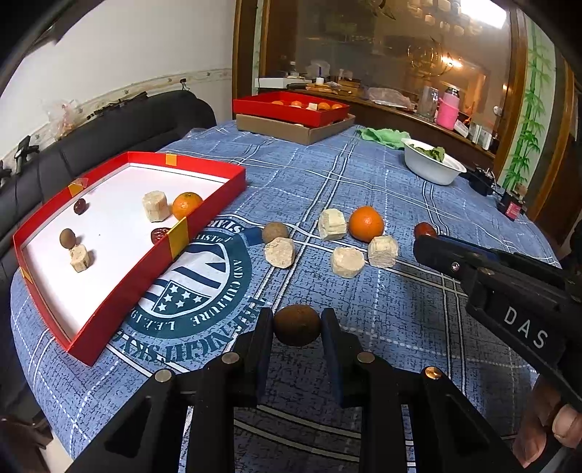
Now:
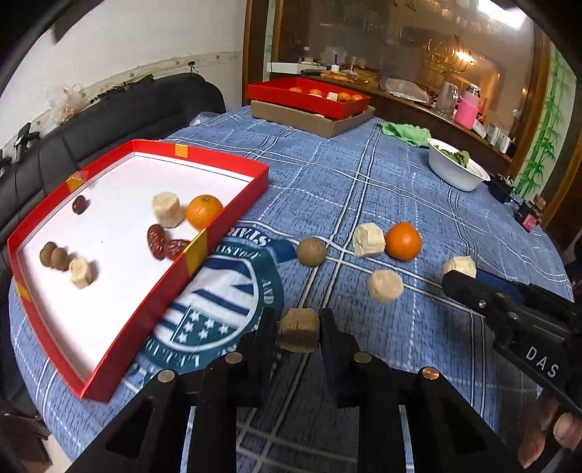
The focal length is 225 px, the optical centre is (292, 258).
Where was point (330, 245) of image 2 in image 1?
[296, 230]
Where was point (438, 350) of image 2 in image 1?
[405, 320]
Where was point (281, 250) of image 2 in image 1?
[252, 235]
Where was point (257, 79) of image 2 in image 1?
[246, 94]
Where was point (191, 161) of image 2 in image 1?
[179, 168]
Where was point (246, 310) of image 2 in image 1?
[218, 283]
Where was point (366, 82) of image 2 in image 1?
[350, 92]
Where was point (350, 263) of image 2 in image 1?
[315, 245]
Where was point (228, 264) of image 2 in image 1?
[205, 248]
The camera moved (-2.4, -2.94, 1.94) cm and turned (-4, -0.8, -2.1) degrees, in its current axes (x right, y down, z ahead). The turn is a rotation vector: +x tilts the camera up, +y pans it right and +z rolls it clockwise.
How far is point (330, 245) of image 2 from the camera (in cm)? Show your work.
Match in image 1: (296, 230)
Lens distortion: small
With the camera's turn undone = (296, 230) rotated by (4, 0.8, 2.1) degrees = (301, 214)
Shift in y = 214 − 245 = -31 px
Pixels from centre = 214 − 258 = -44 px
Depth = (focal length × move down − pixels from centre × move ahead) ÷ shift = (225 × (-2.94) − (-44) × 1.94) ÷ (-31) = (-661.5 − (-85.36)) ÷ (-31) = -576.14 ÷ (-31) = 18.6 cm
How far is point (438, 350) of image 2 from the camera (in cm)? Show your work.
Match in image 1: (405, 320)
Lens distortion: too large to triangulate
Depth by eye ≈ 13.5 cm
